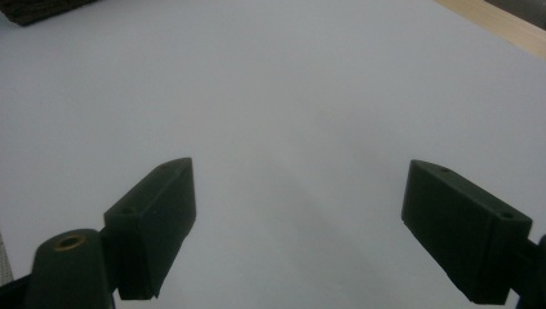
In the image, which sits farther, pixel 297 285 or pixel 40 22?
pixel 40 22

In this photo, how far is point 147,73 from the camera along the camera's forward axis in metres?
0.282

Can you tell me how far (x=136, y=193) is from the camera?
7.5 centimetres

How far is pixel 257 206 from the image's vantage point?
212 mm

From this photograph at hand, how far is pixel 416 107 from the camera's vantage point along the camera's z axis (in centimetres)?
26.2

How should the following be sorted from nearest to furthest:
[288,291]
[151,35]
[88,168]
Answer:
[288,291]
[88,168]
[151,35]

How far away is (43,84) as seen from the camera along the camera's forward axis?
27.3cm

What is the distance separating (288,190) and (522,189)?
184 millimetres

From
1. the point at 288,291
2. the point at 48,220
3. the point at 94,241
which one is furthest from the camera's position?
the point at 48,220

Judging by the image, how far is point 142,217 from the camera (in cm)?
6.6

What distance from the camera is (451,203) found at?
0.077 metres

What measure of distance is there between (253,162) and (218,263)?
0.267 ft

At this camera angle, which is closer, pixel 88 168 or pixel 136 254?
pixel 136 254

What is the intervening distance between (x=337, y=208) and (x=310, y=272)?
50 mm

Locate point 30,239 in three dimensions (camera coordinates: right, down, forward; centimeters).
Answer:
(-17.3, 6.1, 19.9)

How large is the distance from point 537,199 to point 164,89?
329 millimetres

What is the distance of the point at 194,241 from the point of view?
0.652 ft

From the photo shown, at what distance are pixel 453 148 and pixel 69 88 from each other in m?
0.359

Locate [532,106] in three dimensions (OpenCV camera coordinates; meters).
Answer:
(0.245, -0.045, 0.264)

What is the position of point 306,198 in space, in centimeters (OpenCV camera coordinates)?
(2.6, 3.4, 21.5)

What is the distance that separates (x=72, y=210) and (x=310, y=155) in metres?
0.188

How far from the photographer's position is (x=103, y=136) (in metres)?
0.243
